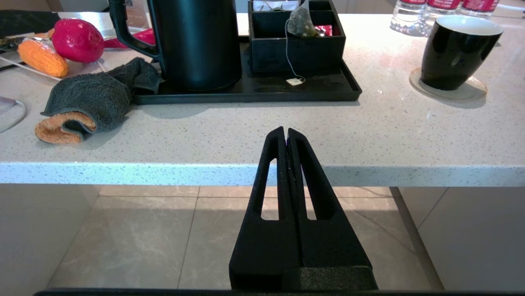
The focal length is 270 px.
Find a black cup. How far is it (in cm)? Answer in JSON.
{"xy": [457, 52], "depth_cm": 40.3}
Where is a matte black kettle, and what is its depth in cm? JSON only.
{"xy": [197, 42], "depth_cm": 38.5}
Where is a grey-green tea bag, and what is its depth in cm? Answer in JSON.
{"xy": [302, 22], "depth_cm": 43.4}
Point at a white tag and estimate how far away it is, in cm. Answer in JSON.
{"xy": [294, 81], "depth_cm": 46.0}
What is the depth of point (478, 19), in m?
0.420
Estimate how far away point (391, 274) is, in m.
1.072
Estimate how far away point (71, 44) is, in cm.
45.6
